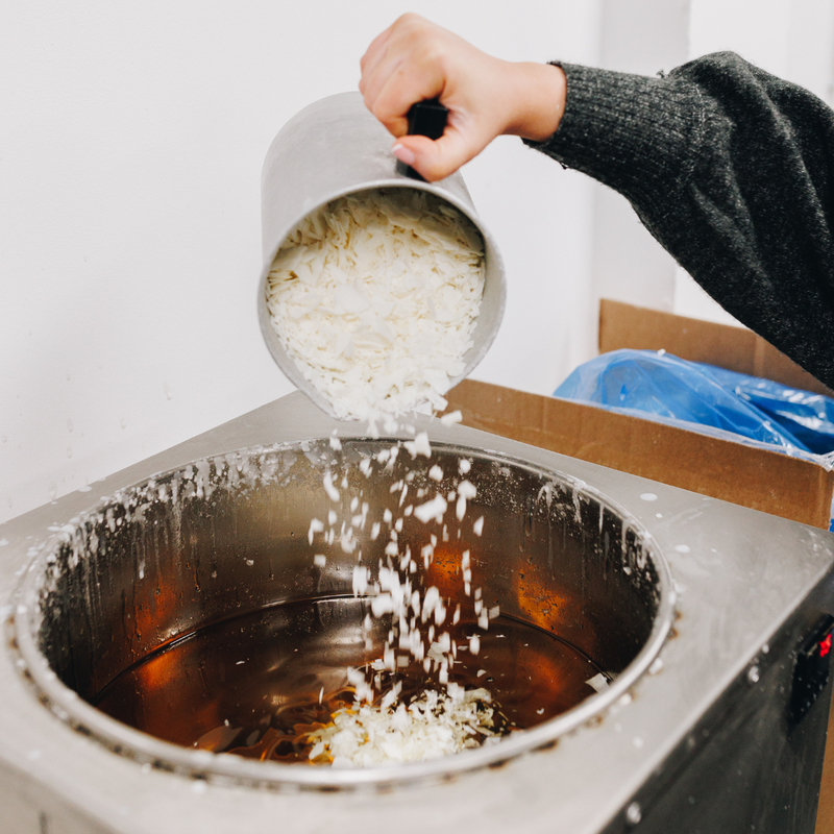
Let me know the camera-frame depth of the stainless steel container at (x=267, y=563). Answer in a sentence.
The depth of the stainless steel container at (x=267, y=563) is 85.0 centimetres.
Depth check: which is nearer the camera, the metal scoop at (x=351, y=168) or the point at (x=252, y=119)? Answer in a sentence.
Depth-wise, of the metal scoop at (x=351, y=168) and the point at (x=252, y=119), the nearer is the metal scoop at (x=351, y=168).
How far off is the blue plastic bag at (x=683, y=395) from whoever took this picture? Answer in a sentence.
Looking through the camera, the blue plastic bag at (x=683, y=395) is about 108.4 centimetres away.
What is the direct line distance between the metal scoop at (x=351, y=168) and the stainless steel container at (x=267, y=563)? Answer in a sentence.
The direct distance between the metal scoop at (x=351, y=168) and the stainless steel container at (x=267, y=563) works out to 32.4 centimetres.
